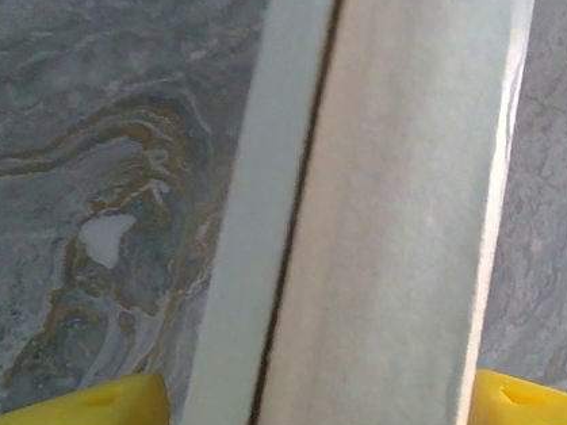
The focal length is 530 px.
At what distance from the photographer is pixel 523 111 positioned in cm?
20.2

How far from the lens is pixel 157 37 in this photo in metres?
0.203

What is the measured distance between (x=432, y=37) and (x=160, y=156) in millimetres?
143

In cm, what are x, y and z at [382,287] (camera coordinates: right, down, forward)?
(1.4, 1.1, 7.6)

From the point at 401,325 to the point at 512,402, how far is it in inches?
0.78

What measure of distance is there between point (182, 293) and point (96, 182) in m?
0.053

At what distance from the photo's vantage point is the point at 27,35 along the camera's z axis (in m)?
0.203

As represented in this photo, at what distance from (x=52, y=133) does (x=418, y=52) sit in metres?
0.166

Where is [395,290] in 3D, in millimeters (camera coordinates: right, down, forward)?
(16, 11, 76)

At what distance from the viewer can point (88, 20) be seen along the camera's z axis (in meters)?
0.203

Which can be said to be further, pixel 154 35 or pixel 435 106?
pixel 154 35

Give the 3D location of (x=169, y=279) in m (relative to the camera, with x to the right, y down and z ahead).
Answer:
(-0.043, 0.025, 0.204)

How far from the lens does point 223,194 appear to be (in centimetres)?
20.4

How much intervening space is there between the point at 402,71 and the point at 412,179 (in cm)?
1.6

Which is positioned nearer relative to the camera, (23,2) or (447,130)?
(447,130)

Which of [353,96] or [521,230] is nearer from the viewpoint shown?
[353,96]

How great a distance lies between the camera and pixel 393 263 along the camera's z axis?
7.6 cm

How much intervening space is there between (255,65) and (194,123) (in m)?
0.032

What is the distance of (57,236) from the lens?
8.04 inches

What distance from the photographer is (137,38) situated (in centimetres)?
20.3

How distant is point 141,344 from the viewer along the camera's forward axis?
205mm
